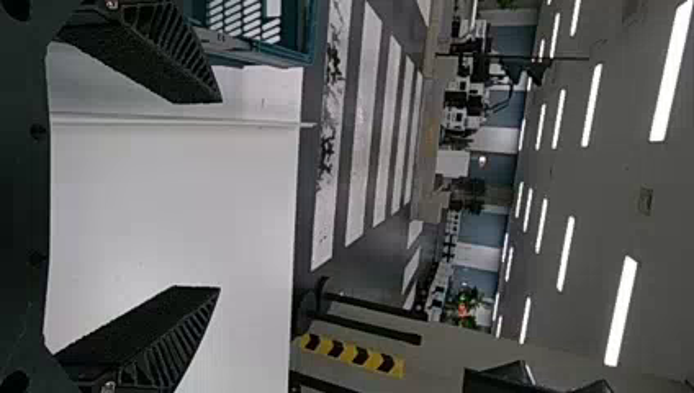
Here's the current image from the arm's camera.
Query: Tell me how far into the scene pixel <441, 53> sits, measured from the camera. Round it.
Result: 6.4m
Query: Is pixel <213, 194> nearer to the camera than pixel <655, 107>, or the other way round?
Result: pixel <213, 194>
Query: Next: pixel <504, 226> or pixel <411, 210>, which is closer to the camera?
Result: pixel <411, 210>
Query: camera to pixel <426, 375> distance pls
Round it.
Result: 2.4m
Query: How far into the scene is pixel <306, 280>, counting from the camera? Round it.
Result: 2.7m
